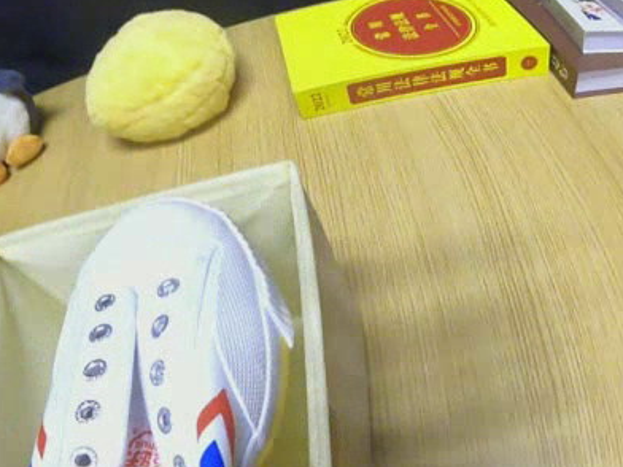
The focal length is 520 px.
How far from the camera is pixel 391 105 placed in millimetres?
501

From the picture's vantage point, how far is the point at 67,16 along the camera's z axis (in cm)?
72.3

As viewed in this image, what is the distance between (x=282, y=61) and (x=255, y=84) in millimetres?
54

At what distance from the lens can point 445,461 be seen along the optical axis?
0.29m

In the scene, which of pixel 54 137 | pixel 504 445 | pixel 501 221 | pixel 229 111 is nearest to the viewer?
pixel 504 445

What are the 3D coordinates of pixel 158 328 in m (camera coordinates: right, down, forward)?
(-0.049, 0.035, 0.159)

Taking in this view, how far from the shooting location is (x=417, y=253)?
393 mm

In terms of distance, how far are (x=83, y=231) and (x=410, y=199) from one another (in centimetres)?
26.4

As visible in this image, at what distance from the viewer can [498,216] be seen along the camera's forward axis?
397 millimetres

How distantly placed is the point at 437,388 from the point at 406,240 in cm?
13.5

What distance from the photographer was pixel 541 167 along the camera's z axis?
417 mm

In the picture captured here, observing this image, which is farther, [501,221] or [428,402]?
[501,221]

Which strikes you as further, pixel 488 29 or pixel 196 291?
pixel 488 29

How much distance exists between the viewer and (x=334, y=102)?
50.0cm

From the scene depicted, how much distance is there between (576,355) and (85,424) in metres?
0.31

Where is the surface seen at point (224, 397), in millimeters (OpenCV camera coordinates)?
(-23, 53, 139)

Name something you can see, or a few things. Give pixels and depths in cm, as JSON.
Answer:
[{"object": "worktop", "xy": [612, 312], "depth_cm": 32.5}, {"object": "storage box", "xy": [317, 312], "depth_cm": 19.6}]

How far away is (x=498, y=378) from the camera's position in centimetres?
31.7
